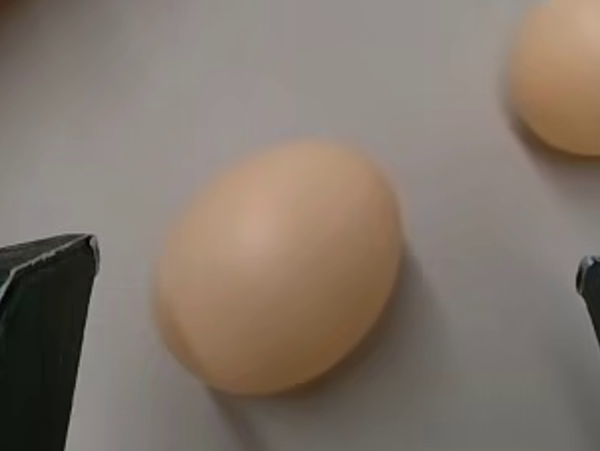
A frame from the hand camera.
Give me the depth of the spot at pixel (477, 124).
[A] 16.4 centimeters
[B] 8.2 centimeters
A
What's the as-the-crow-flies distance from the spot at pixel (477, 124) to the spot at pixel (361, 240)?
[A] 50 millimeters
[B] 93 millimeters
A
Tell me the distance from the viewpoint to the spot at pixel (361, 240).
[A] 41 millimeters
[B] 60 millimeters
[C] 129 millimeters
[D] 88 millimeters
C
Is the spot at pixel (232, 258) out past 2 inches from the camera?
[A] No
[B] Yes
B
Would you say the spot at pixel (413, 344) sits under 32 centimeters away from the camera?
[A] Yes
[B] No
A
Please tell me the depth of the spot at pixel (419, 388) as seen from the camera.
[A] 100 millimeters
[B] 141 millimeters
B
